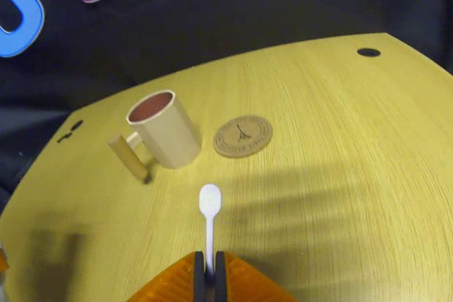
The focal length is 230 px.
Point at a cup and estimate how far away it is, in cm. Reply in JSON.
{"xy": [158, 119], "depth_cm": 28.7}
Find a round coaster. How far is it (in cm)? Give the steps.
Location: (243, 135)
Opposite edges: (214, 145), (271, 126)
Apparent size = √((271 - 214)² + (145 - 126)²) = 60 px
Real size ≈ 9.0 cm
Depth = focal length · real size / apparent size = 230 · 9.0 / 60 = 34.5 cm
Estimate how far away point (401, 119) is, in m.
0.230
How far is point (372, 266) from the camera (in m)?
0.142
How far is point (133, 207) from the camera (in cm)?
32.4
